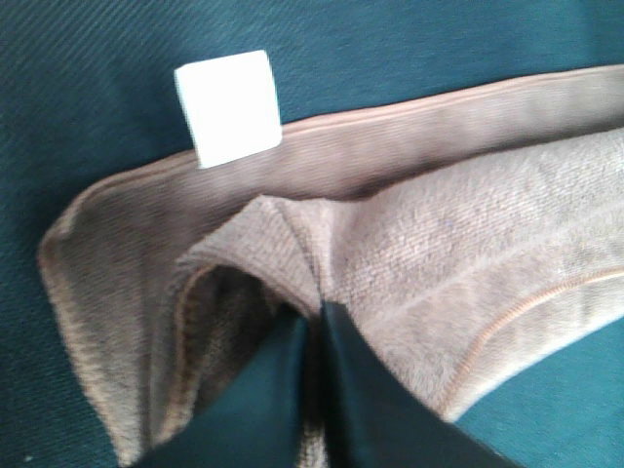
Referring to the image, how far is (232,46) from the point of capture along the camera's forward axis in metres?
0.163

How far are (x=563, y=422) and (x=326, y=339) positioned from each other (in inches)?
8.25

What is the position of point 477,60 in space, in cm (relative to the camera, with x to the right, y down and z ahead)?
(7.5, -6.8, 21.7)

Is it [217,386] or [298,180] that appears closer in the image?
[217,386]

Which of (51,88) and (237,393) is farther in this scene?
(51,88)

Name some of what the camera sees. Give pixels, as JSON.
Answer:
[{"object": "towel", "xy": [439, 253]}, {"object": "white label", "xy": [229, 106]}]

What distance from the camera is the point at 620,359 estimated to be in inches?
10.68

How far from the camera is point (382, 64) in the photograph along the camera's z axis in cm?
19.3

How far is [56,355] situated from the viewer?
0.136 metres

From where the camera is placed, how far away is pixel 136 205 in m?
0.147

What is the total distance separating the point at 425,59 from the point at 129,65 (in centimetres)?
11.9

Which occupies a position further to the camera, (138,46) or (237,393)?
(138,46)

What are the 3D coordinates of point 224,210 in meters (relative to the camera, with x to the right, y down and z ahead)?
(-0.028, -0.001, 0.159)

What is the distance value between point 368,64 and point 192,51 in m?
0.070

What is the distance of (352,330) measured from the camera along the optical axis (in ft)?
0.332

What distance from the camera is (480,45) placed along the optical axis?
0.218 m

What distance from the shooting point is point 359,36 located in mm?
188

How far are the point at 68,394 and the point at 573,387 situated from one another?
0.237 meters
